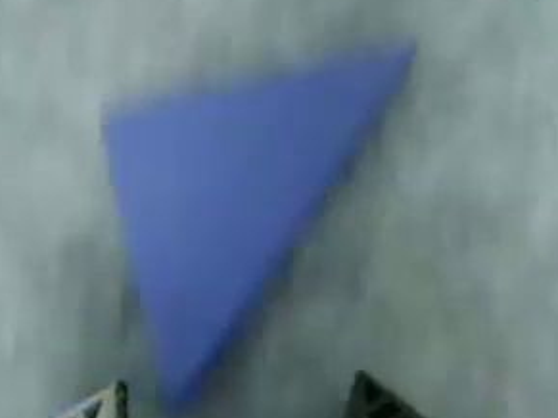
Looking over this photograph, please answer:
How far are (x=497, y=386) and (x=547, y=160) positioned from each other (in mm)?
36

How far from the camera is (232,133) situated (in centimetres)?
13.2

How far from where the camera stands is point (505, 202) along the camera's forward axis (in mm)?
136

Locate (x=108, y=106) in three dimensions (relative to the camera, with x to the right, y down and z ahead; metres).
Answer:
(-0.028, -0.017, 0.142)

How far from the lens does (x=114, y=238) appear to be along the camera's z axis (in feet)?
0.46

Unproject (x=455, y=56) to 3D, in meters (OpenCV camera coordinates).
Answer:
(0.028, -0.024, 0.141)

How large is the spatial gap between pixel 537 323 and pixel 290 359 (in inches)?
1.46

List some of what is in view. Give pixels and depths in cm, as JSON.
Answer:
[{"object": "blue triangle", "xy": [234, 183], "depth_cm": 13.0}]

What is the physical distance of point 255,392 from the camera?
0.13m

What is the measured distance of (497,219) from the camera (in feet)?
0.44

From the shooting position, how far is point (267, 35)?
0.14m

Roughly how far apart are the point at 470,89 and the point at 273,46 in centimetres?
3.2

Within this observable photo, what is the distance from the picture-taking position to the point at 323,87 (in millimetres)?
134

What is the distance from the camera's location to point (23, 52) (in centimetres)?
14.5

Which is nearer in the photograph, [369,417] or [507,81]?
[369,417]

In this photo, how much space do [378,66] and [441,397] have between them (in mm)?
51

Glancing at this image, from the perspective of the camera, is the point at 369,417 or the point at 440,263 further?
the point at 440,263
